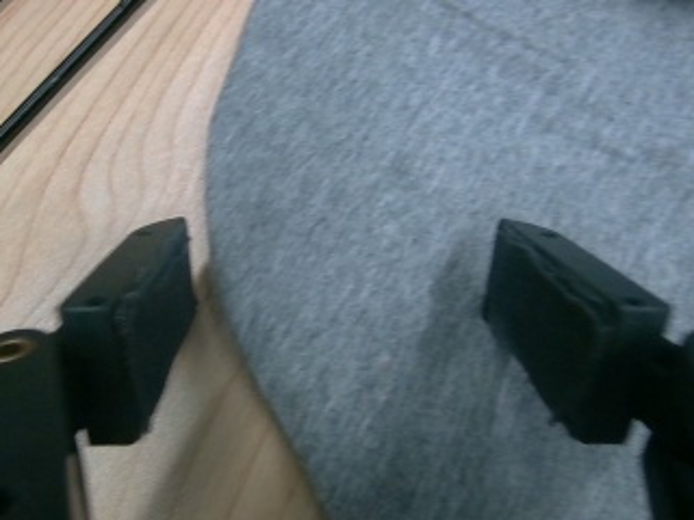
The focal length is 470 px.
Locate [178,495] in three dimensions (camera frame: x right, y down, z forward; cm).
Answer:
(-3.4, 4.8, 9.2)

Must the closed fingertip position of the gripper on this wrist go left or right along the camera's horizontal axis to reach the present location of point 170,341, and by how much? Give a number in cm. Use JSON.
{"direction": "left", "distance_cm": 3.1}

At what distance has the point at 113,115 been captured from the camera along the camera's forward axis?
115mm

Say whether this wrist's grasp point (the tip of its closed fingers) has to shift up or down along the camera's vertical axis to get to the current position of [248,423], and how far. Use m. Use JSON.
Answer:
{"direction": "down", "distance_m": 0.033}

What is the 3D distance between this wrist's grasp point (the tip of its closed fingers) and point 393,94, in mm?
48

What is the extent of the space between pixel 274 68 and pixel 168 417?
3.55 inches

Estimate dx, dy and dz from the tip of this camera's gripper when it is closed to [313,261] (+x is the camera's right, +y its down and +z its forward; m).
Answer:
(-0.008, -0.002, -0.003)

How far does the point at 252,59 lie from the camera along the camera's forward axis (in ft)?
0.405

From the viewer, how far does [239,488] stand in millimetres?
94

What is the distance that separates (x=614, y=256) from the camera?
0.356 ft

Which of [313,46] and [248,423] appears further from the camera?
[313,46]

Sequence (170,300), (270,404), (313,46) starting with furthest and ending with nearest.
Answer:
(313,46)
(270,404)
(170,300)

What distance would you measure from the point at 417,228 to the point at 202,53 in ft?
0.246

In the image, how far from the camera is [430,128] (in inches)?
4.53

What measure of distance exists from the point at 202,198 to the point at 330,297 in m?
0.039

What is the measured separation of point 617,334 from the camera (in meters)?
0.064

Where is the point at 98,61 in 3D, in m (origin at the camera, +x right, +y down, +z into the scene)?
(-0.066, -0.053, 0.119)

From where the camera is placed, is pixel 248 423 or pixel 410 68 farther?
pixel 410 68

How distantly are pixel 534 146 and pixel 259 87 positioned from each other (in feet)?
0.238

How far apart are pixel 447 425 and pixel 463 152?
61 mm

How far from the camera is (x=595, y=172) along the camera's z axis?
4.76 inches

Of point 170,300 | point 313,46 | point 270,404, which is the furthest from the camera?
point 313,46

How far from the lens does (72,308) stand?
60 millimetres

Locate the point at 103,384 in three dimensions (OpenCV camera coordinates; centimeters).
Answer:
(-3.4, 1.7, 6.3)

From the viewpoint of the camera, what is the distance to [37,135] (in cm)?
11.1

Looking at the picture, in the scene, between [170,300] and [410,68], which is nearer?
[170,300]

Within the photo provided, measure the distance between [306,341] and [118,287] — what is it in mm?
46
